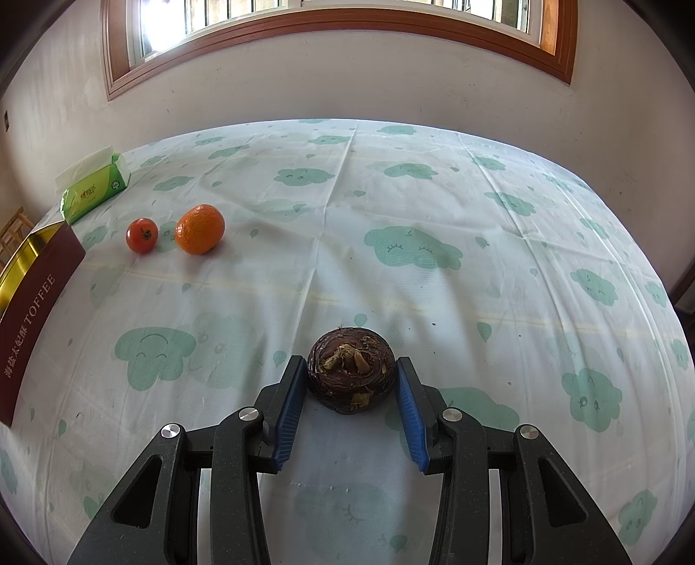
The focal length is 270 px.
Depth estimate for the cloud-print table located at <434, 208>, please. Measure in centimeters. 22.2
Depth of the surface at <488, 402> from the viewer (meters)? 0.115
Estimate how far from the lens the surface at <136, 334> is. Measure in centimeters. 13.6
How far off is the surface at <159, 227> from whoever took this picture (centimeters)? 21.0
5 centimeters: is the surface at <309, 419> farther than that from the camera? Yes
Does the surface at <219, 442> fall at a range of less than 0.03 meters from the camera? No
